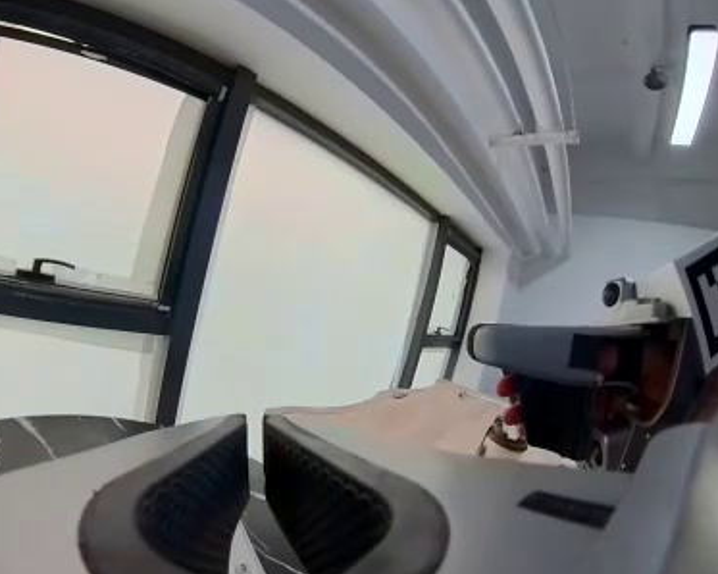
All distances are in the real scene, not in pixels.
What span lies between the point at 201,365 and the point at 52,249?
25.58 inches

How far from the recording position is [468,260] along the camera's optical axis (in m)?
2.741

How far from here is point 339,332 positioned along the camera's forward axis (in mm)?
1523

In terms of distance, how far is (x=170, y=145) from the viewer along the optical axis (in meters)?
0.722

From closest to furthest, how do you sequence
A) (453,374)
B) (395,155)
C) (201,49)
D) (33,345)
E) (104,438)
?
(104,438)
(33,345)
(201,49)
(395,155)
(453,374)

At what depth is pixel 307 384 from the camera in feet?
4.605

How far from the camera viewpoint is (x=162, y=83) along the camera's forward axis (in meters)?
0.619

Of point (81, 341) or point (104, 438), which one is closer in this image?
point (104, 438)

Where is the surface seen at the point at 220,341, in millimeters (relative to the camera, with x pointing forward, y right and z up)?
(991, -508, -215)

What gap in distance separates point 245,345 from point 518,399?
3.449 ft

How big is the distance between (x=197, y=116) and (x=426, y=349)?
2171 millimetres

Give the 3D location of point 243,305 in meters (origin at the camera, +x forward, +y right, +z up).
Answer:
(1.045, -0.435, -0.074)

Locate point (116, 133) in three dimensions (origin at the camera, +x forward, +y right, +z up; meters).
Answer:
(0.582, -0.677, 0.464)

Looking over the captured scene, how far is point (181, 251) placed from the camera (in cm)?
76.0

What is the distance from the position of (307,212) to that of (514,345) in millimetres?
1141

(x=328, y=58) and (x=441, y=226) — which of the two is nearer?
(x=328, y=58)

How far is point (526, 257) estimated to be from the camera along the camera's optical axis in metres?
3.456

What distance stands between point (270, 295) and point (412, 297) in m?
1.179

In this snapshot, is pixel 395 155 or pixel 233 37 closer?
pixel 233 37

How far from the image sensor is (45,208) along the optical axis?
1.533 feet

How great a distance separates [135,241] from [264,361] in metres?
0.720

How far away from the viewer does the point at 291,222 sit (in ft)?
3.818

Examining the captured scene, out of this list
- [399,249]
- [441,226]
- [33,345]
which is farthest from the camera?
[441,226]
